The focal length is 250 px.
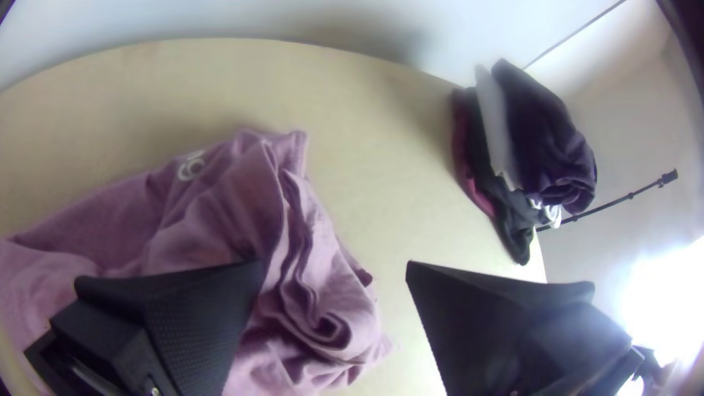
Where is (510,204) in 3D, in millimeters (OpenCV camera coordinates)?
(244, 2, 289)

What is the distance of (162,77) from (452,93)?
42.6 cm

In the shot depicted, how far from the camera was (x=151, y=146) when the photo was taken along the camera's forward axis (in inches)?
5.95

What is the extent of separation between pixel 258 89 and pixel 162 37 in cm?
24.0

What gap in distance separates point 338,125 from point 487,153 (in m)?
0.20

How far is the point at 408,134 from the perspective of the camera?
0.28 metres

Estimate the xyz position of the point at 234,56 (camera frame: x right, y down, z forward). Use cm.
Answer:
(-10.0, -14.8, 20.9)

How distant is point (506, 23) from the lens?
36.6 cm

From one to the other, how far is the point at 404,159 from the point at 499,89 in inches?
7.39

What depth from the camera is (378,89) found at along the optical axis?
0.28 meters

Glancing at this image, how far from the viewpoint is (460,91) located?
0.35 metres

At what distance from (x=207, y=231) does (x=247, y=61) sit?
0.18 metres

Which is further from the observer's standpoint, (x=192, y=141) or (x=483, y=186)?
(x=483, y=186)

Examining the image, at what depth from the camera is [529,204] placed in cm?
29.8

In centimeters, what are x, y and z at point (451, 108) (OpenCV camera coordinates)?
(19.2, -15.5, 36.3)

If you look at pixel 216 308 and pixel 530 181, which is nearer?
pixel 216 308

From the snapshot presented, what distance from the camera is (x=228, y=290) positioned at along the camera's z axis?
0.08 meters

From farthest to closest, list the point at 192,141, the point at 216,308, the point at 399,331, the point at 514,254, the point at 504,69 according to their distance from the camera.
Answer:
the point at 514,254 > the point at 504,69 > the point at 399,331 > the point at 192,141 > the point at 216,308

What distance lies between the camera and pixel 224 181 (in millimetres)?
125

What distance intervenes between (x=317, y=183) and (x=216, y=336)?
0.15m

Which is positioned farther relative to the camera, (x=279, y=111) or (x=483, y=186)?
(x=483, y=186)

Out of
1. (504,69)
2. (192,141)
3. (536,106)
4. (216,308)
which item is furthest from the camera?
(504,69)

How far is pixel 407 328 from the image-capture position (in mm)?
200
